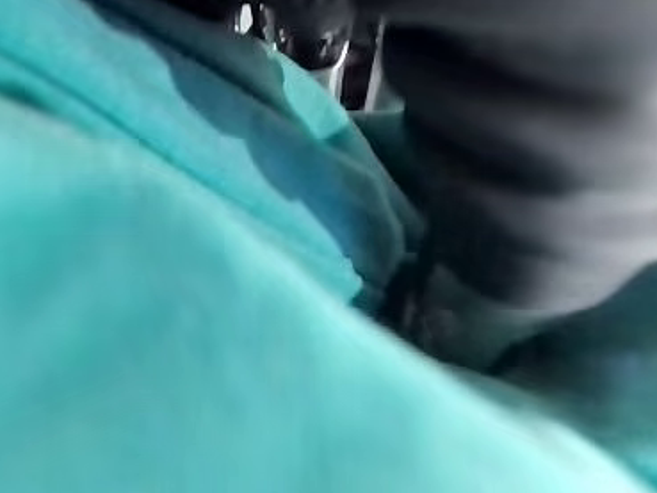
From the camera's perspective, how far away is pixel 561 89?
0.184ft

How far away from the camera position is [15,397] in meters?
0.053

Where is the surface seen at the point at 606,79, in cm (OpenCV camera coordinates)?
(2.5, -1.5, 5.3)

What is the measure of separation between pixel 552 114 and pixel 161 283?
0.046 metres

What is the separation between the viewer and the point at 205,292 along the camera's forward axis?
67 millimetres

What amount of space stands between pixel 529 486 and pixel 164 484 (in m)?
0.045

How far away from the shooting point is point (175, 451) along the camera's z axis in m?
0.074

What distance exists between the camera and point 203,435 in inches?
2.89

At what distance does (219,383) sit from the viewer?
0.063 metres

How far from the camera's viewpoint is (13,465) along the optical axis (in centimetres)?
5.0

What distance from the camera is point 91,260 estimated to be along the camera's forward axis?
6.3cm

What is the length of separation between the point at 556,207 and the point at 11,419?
0.064m

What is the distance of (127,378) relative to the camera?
0.195ft

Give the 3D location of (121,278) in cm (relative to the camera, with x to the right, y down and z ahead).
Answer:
(-2.5, 0.4, 6.4)

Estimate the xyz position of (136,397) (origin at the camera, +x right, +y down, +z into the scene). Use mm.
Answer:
(-21, 17, 59)
